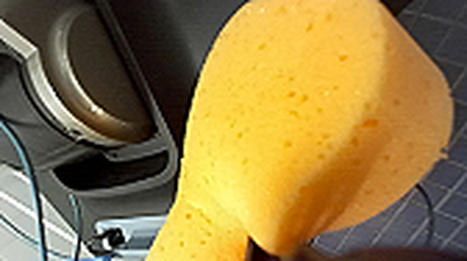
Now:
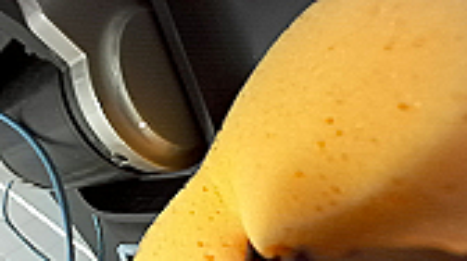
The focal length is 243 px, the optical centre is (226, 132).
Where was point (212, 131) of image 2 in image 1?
[157, 109]
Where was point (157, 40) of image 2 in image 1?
[102, 33]
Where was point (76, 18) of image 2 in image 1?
[26, 17]
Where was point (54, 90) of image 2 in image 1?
[14, 78]
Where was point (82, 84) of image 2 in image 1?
[36, 73]
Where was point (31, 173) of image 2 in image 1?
[5, 154]
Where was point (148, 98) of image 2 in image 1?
[96, 82]
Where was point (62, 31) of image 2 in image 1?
[15, 29]
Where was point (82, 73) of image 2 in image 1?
[35, 64]
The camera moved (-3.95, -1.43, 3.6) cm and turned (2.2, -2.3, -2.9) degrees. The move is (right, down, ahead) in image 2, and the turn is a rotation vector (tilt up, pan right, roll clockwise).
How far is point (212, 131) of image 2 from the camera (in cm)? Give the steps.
In image 1: (157, 109)
Lens distortion: small
Corrected for the turn = (157, 109) rotated by (-2.2, 2.3, 2.9) degrees = (169, 115)
Shift in x = 169 - 212 = -43 px
Pixels from centre = 169 - 226 = -57 px
Depth = (focal length · move right - pixels from centre · move ahead) / shift = (243 · (-3.95) - (-57) · 3.6) / (-43) = (-959.85 - (-205.2)) / (-43) = -754.65 / (-43) = 17.6 cm
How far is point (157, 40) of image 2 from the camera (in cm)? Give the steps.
In image 1: (102, 33)
Lens distortion: small
Corrected for the turn = (102, 33) rotated by (-2.2, 2.3, 2.9) degrees = (121, 40)
Shift in x = 121 - 157 = -36 px
Pixels from centre = 121 - 226 = -105 px
Depth = (focal length · move right - pixels from centre · move ahead) / shift = (243 · (-3.95) - (-105) · 3.6) / (-36) = (-959.85 - (-378)) / (-36) = -581.85 / (-36) = 16.2 cm
